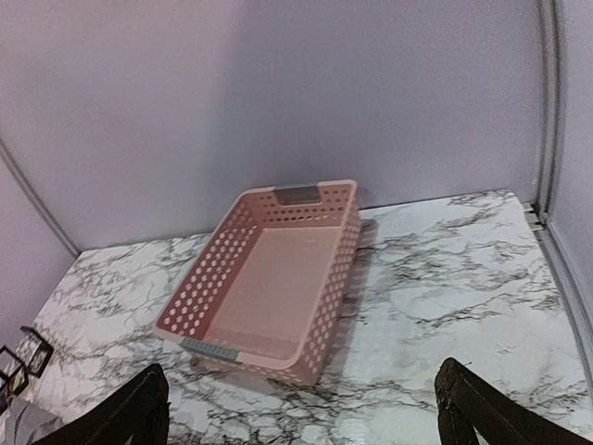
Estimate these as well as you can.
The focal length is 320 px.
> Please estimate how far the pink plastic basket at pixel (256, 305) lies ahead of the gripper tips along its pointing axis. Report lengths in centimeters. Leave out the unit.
28.9
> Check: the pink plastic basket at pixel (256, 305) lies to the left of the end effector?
yes
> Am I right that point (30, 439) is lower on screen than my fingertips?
yes
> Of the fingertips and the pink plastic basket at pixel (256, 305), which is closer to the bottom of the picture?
the fingertips
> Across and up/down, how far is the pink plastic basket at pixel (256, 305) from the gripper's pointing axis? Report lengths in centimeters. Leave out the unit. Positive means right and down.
-6.0, 20.8
